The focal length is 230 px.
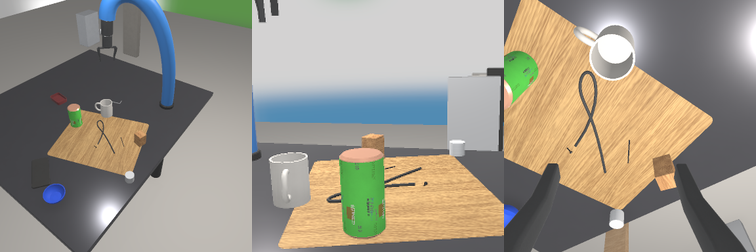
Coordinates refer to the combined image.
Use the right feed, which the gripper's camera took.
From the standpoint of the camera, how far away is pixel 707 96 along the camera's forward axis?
0.47m

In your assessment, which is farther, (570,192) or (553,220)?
(553,220)

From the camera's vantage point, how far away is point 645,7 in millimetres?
380

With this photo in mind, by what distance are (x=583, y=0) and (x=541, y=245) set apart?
75.8cm

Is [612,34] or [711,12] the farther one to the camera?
[711,12]

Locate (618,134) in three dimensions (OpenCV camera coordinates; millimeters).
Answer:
(-28, 19, 514)

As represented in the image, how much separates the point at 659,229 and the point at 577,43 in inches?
70.90

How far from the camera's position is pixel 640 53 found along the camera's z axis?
1.377 ft

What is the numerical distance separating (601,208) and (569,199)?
0.09 m

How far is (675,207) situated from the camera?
1.73m

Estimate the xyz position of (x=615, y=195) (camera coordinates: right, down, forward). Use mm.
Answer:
(-41, 190, 621)

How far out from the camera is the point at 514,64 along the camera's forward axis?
1.188 ft

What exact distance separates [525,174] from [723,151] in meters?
0.50

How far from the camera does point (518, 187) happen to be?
1.997 ft

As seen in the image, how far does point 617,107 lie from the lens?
0.48m

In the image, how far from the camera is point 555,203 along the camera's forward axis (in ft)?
2.10

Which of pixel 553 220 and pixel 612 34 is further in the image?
pixel 553 220
